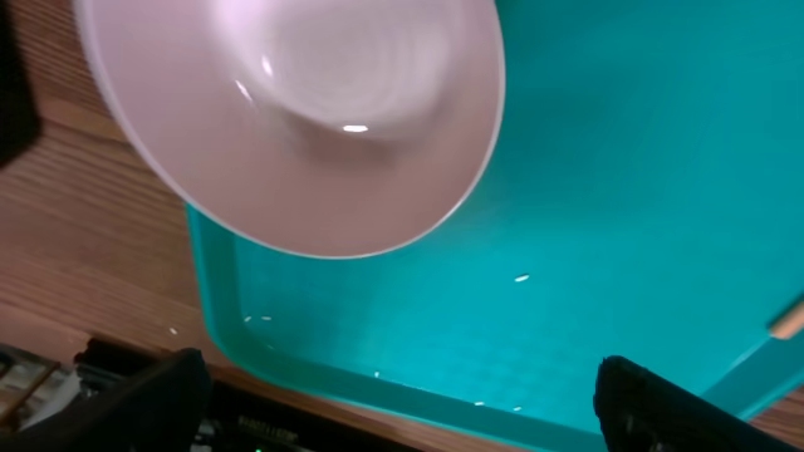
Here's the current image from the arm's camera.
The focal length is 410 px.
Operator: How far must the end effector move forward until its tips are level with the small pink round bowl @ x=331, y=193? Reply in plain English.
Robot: Roughly 7.9cm ahead of the tips.
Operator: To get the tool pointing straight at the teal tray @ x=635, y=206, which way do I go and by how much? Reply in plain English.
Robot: 9.6cm right and 0.6cm up to line up with the teal tray.
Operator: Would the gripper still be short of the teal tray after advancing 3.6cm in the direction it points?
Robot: yes
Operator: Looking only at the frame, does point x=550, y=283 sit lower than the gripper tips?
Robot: No.
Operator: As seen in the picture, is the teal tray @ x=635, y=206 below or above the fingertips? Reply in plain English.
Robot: In the picture, the teal tray @ x=635, y=206 is above the fingertips.
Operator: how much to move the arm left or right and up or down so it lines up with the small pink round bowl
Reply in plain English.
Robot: 2.8cm left and 1.3cm up should do it.
